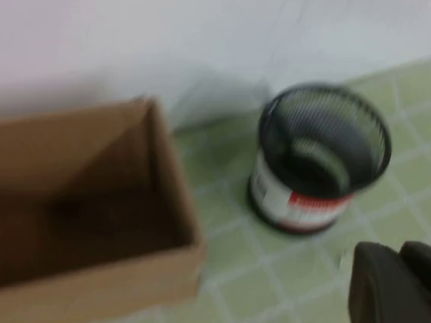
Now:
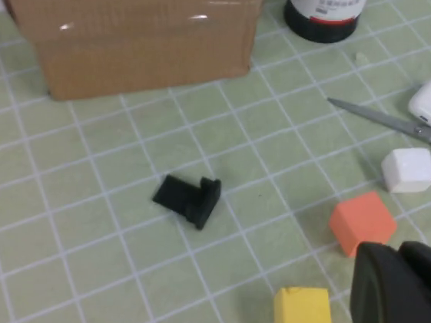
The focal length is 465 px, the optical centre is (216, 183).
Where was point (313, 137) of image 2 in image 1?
out of view
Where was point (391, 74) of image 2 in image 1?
hidden
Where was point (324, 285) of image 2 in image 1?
out of view
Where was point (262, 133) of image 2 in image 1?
out of view
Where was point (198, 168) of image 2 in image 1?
out of view
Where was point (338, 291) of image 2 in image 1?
out of view
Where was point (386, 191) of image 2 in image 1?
out of view
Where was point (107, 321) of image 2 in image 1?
out of view
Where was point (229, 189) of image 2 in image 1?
out of view
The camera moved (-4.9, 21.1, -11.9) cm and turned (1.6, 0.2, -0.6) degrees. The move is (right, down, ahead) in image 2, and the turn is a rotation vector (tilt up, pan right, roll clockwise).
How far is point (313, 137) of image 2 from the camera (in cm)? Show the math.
In image 1: out of view, so can't triangulate
Estimated depth ~ 45.2 cm
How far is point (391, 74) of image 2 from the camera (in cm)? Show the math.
In image 1: hidden, so can't triangulate
Estimated depth ~ 49.6 cm
